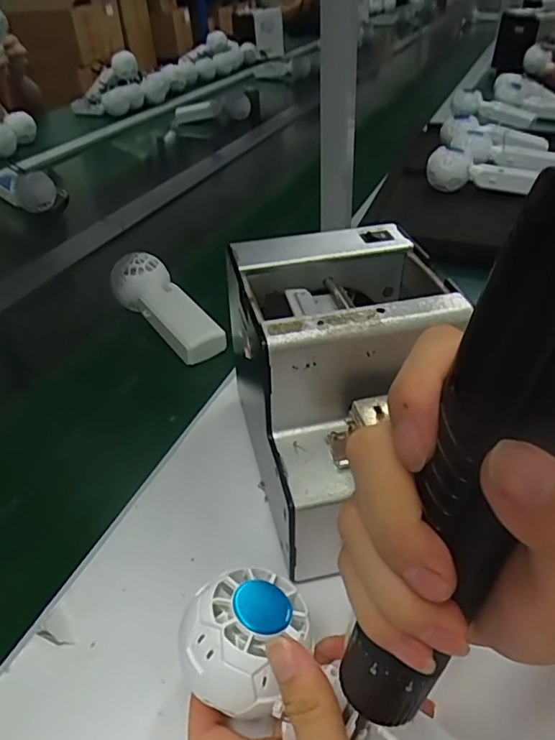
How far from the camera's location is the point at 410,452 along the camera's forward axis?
162mm

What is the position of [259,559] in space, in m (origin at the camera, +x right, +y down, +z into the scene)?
(-0.012, 0.121, 0.353)

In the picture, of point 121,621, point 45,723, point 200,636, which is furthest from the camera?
point 121,621

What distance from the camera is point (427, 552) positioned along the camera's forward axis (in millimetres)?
160

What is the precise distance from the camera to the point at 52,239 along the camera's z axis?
938 mm

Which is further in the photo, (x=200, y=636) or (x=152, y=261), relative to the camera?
(x=152, y=261)

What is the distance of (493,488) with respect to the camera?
0.434 ft

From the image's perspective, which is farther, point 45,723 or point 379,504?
point 45,723

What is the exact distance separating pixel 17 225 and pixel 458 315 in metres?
0.837

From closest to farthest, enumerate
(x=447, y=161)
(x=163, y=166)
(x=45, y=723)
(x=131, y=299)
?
(x=45, y=723) < (x=131, y=299) < (x=447, y=161) < (x=163, y=166)

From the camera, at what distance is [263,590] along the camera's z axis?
0.856 feet

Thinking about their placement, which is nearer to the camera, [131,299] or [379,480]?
[379,480]

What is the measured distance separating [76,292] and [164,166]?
32.01 inches

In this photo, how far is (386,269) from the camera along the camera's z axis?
1.253 feet

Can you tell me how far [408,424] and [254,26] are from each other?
2.762 metres

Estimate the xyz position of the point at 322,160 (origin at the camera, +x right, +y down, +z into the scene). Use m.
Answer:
(0.054, -0.252, 0.664)

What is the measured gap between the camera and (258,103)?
92.41 inches

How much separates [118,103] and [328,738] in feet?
5.273

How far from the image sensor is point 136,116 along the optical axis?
5.008 feet

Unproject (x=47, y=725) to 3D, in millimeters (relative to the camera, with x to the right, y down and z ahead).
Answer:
(-116, 179, 278)

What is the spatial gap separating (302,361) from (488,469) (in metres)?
0.175

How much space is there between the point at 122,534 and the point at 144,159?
1.500 m

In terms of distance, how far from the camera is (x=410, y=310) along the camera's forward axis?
31.2 centimetres
